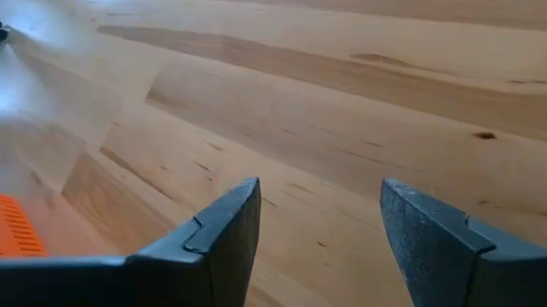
Prompt: How far ahead of the fingertips is the orange bin at pixel (11, 239), measured along the gripper's pointing direction?
Response: About 0.072 m.

Prompt: sideways move needed to align with the orange bin at pixel (11, 239)?
Response: Left: 0.200 m.

